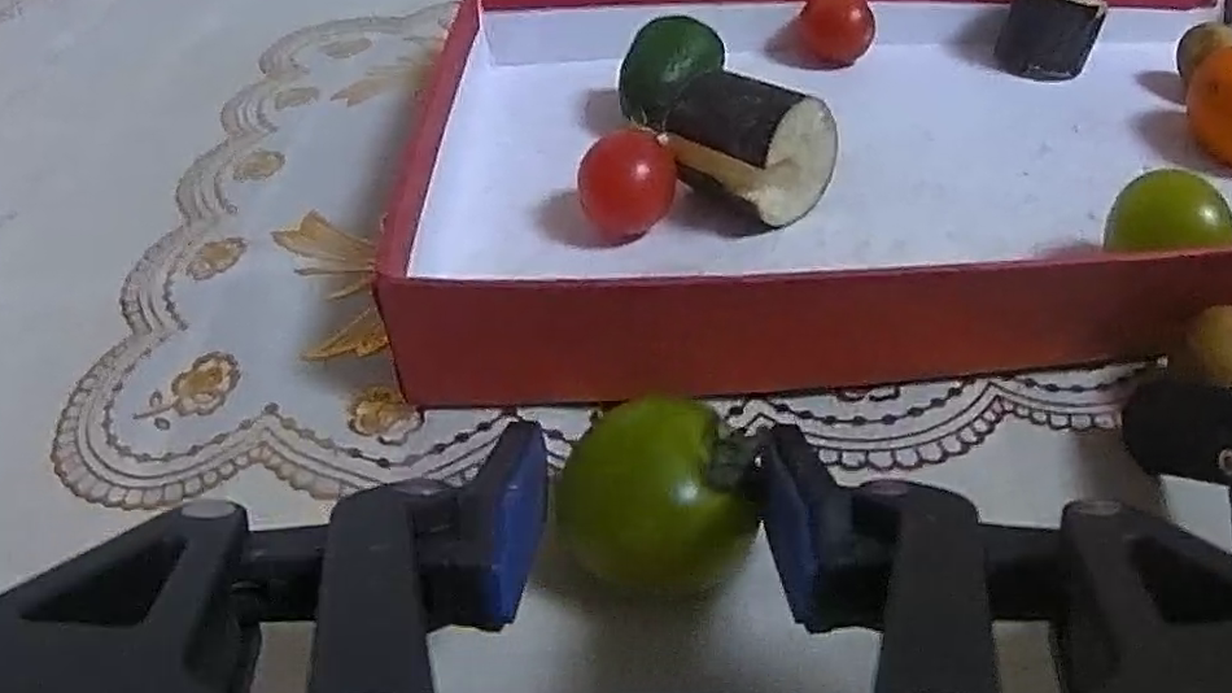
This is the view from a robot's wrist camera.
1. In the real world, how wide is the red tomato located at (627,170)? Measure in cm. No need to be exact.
around 3 cm
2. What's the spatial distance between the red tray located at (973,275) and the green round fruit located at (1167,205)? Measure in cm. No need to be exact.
around 7 cm
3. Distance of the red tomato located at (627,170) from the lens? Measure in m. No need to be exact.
around 0.25 m
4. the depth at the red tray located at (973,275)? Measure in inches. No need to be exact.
around 7 in
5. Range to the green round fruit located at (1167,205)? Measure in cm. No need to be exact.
around 21 cm
